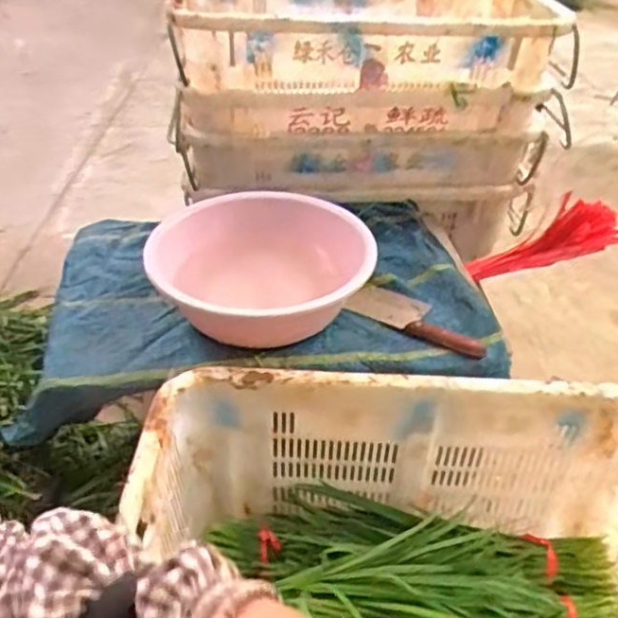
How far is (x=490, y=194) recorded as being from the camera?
1.257 meters

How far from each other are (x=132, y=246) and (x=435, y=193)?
0.580 m

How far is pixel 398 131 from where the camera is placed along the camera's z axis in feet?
3.827

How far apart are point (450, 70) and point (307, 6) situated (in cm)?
45.5

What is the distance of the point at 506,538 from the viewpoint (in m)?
0.881

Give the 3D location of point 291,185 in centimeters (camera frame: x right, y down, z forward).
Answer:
(-3.5, -23.2, 122.0)

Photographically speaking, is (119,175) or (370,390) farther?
(119,175)

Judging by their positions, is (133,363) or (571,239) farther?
(571,239)

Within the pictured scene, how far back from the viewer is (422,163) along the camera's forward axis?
1210 millimetres

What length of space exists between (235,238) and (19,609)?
2.481ft

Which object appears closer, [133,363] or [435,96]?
[133,363]

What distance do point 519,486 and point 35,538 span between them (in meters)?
0.735

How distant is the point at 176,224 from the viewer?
1.009 m

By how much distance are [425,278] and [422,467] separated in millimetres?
334

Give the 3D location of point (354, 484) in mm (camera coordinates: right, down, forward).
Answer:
(65, 252, 909)

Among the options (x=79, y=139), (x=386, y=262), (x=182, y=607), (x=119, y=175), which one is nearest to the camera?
(x=182, y=607)

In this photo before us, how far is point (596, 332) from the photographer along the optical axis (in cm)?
145.0

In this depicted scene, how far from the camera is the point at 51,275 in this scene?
1518 millimetres

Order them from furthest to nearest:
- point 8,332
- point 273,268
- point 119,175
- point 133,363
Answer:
1. point 119,175
2. point 8,332
3. point 273,268
4. point 133,363

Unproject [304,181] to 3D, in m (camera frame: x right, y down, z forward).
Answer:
(-0.010, -0.239, 1.212)

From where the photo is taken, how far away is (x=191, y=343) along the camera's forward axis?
3.007 feet

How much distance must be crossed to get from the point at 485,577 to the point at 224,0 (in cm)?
122.8

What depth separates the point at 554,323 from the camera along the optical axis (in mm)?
1486
